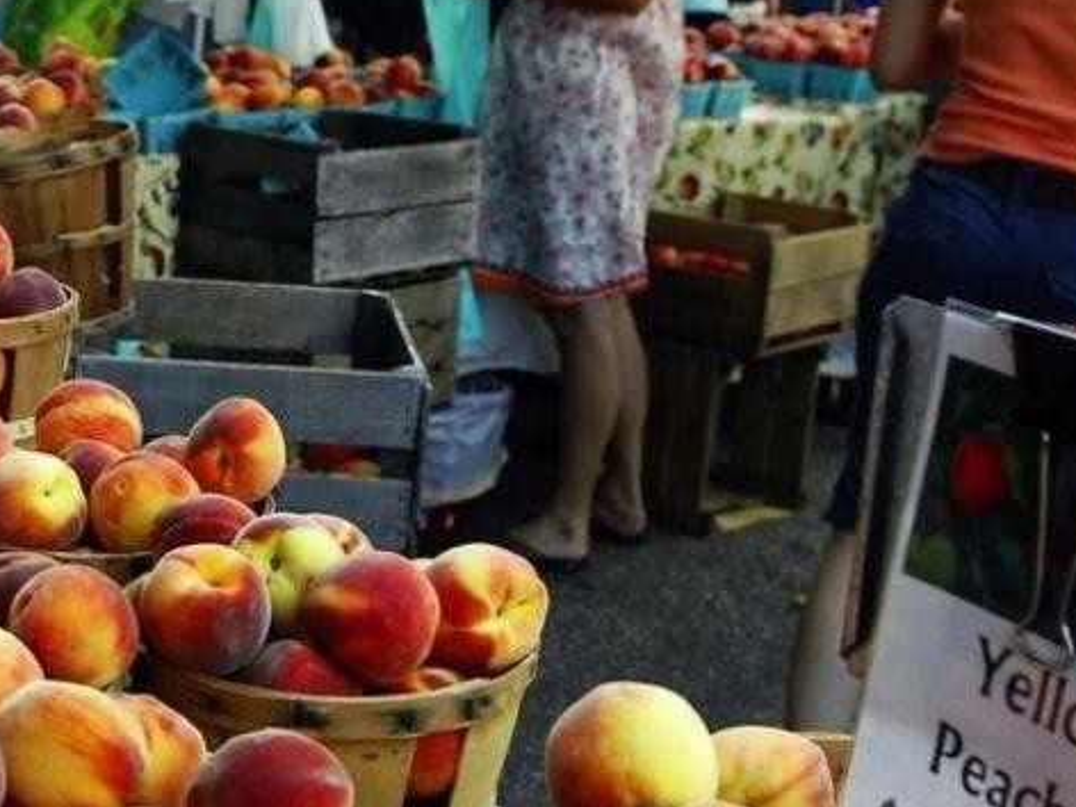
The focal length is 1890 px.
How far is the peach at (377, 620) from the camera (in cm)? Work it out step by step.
Endpoints: (297, 620), (441, 620)
Real span ~ 10.4 cm
Span in the image = 441 - 297 = 144 px
Depth = focal length * real span / span in the image = 1890 * 10.4 / 144 = 136.5 cm
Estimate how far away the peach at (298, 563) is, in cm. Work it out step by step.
Endpoints: (351, 530), (272, 629)
Real span ~ 9.9 cm
Span in the image = sqrt((351 - 272)**2 + (629 - 530)**2) = 127 px
Depth = focal length * real span / span in the image = 1890 * 9.9 / 127 = 147.3 cm
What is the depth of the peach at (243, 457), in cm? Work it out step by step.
Endpoints: (241, 396), (242, 502)
Real span ~ 9.7 cm
Span in the image = sqrt((242 - 241)**2 + (502 - 396)**2) = 106 px
Depth = focal length * real span / span in the image = 1890 * 9.7 / 106 = 173.0 cm
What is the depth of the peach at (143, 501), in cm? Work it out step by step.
Endpoints: (87, 493), (199, 493)
Real span ~ 9.7 cm
Span in the image = 199 - 87 = 112 px
Depth = focal length * real span / span in the image = 1890 * 9.7 / 112 = 163.7 cm
